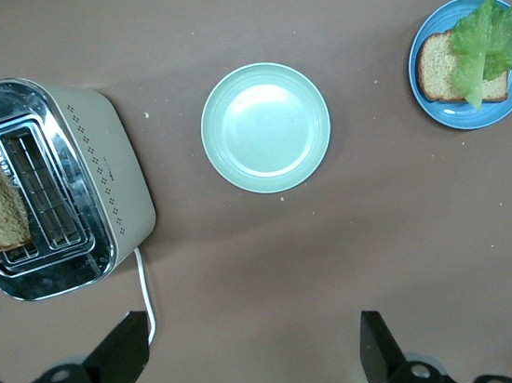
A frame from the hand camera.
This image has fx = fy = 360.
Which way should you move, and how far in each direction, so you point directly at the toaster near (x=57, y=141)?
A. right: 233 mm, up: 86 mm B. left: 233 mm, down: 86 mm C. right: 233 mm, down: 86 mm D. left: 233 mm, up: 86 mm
D

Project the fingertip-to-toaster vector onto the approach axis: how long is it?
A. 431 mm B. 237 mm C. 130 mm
B

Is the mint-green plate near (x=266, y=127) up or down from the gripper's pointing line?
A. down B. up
B

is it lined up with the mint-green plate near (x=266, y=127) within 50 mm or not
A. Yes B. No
B

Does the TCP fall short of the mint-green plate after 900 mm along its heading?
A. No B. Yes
A

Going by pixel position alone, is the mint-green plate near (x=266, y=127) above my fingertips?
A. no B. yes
B

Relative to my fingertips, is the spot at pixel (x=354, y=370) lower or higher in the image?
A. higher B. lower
B

